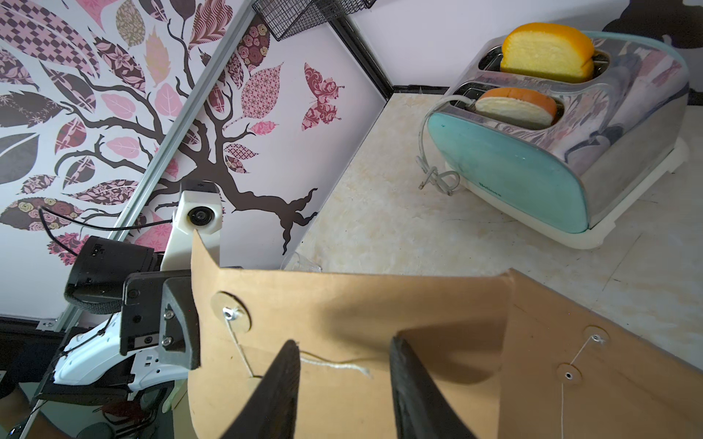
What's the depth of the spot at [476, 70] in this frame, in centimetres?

37.0 centimetres

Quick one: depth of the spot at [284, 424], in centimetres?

7.7 centimetres

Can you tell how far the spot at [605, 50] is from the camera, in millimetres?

264 millimetres

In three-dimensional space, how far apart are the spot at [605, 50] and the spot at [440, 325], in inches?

14.4 inches

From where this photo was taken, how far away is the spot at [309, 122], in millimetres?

778 millimetres

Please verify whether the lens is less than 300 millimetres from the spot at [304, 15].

no

